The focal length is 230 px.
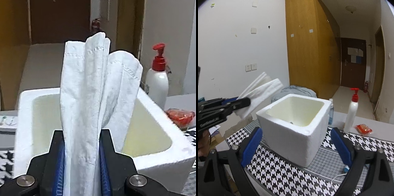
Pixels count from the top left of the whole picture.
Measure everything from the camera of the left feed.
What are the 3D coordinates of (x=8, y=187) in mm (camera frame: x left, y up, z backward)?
(32, -34, -77)

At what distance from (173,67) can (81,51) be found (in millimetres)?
1674

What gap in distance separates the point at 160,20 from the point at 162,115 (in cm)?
171.8

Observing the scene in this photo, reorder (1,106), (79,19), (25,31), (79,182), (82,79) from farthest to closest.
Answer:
1. (79,19)
2. (25,31)
3. (1,106)
4. (82,79)
5. (79,182)

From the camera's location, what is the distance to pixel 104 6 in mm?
3428

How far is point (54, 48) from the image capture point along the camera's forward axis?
3560mm

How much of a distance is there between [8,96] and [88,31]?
2548 mm

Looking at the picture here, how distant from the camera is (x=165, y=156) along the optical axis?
20.5 cm

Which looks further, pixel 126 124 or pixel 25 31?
pixel 25 31

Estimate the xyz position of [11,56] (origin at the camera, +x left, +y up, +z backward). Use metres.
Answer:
(0.763, 0.356, -1.905)

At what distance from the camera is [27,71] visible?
2721 mm

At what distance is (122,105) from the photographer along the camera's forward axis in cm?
14.5

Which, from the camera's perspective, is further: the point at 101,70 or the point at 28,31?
the point at 28,31

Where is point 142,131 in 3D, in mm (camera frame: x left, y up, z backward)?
(-59, -44, -293)

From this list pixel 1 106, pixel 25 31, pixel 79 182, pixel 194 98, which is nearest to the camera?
pixel 79 182

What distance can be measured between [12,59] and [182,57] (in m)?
1.44

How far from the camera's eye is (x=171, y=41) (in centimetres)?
167.9

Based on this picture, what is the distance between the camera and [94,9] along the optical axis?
373.4cm

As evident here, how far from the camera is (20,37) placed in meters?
2.47

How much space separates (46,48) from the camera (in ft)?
11.78

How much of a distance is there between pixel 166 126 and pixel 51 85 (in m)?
2.26

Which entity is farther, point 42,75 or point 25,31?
point 25,31

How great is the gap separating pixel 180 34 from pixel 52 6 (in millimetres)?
2659
